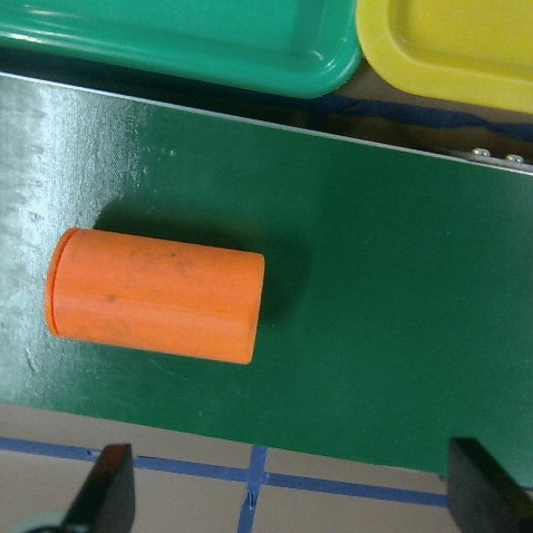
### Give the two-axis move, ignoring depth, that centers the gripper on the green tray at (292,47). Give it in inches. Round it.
Right: 0 inches, then up: 6 inches.

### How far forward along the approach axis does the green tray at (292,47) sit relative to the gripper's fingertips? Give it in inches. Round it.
Approximately 5 inches.

